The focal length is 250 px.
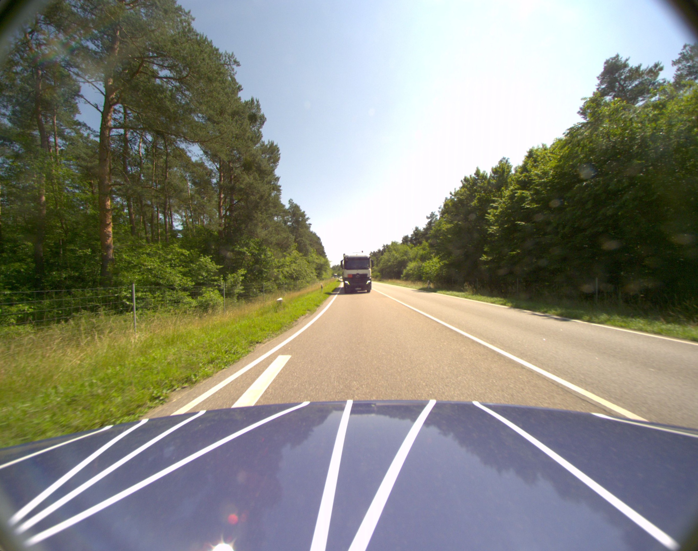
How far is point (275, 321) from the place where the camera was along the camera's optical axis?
8333 millimetres

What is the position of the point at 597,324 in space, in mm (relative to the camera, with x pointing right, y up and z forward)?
(7168, -1351, 7113)

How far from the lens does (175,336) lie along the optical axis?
644 cm

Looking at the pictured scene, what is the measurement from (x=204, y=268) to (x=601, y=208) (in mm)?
21946

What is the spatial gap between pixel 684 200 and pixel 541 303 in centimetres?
692

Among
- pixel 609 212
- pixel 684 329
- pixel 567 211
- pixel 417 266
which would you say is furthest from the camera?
pixel 417 266

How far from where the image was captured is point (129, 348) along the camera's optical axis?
216 inches

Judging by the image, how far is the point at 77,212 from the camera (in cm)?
1488

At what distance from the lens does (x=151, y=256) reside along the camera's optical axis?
15.1 m

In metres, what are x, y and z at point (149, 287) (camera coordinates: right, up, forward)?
(-11.50, -0.54, 13.99)

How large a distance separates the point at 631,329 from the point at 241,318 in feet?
39.0

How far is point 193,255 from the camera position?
1618 cm

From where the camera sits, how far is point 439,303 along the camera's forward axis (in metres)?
13.6

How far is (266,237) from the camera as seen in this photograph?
21291 mm

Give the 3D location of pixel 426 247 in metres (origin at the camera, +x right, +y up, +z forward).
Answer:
(15.10, 5.99, 48.28)

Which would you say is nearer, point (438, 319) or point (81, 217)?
point (438, 319)

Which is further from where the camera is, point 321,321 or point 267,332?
point 321,321

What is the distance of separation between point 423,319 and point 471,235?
17813 millimetres

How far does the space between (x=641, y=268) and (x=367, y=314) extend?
50.8 ft

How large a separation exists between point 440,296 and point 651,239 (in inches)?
399

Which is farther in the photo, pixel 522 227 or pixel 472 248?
pixel 472 248

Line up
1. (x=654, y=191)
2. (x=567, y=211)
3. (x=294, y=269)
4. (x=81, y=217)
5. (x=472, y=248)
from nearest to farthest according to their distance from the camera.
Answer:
(x=654, y=191) → (x=567, y=211) → (x=81, y=217) → (x=472, y=248) → (x=294, y=269)

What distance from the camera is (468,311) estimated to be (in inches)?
411
